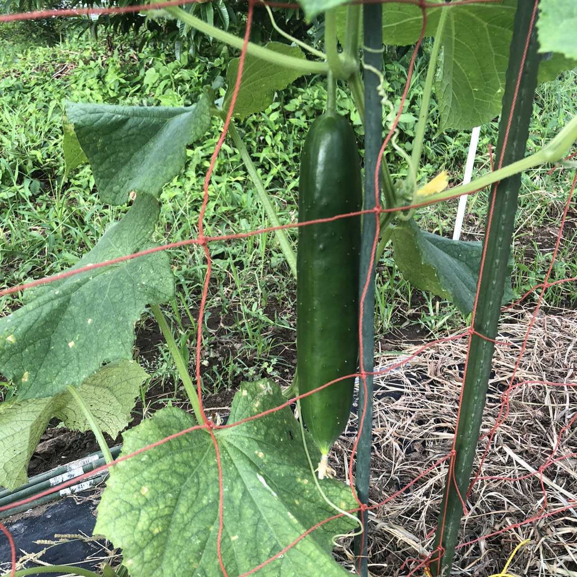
3 cm: is the green metal stake located at column 491, row 278 wider than that? Reply YES or NO. -> NO.
Depth check: which is nearer the camera, the white plastic stake located at column 465, row 181 or the green leaf with veins located at column 137, row 144? -> The green leaf with veins is the nearer one.
is the hanging green cucumber located at column 328, row 279 thinner than 2 cm across
Reply YES or NO. -> NO.
Can u tell how long the cucumber stem located at column 426, row 100 is
Roughly is fine. -> Around 11 cm long.
What's the length of the vector from the white plastic stake located at column 465, row 181 to the green metal stake located at column 491, row 278? Roughly is fine. -> I get 65 cm.
Report the longest visible dimension of the hanging green cucumber located at column 328, row 279. Roughly is fine. -> It measures roughly 24 cm.
So how far is the green leaf with veins located at column 137, row 144 from the cucumber stem located at column 426, row 100? Roughly is fine. -> Around 22 cm, point to point.
